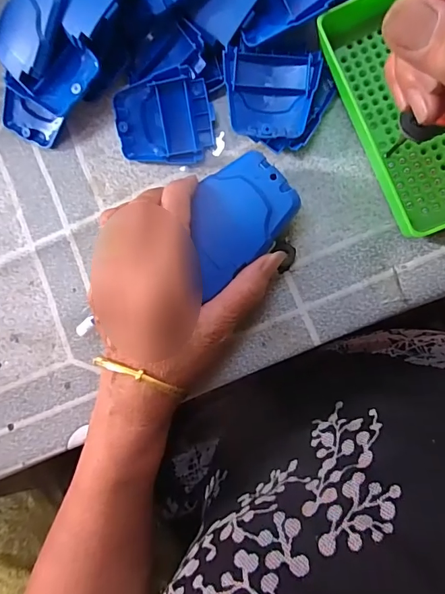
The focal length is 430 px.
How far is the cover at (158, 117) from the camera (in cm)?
29.5
